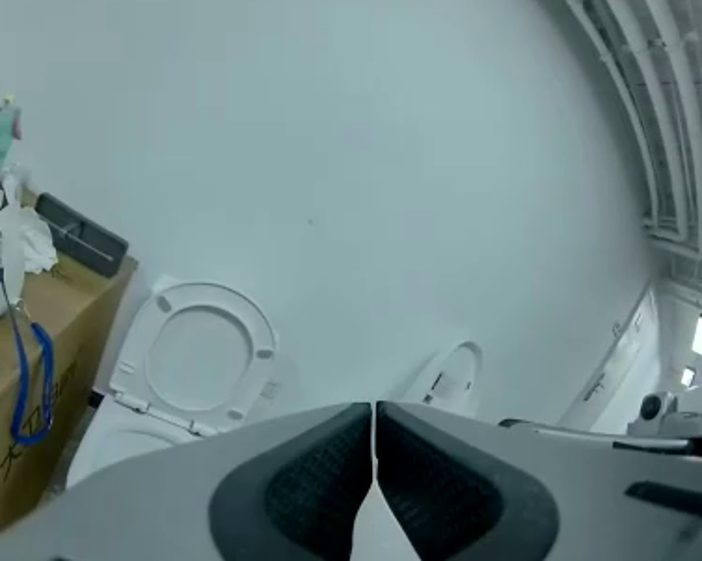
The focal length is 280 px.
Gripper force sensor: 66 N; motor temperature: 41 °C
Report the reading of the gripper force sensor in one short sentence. The gripper force sensor reads 66 N.
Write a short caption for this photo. Robot gripper facing a toilet
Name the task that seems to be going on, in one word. Cleaning
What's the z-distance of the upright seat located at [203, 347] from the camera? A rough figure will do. 68 cm.
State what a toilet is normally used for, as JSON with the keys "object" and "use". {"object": "toilet", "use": "disposing of human waste"}
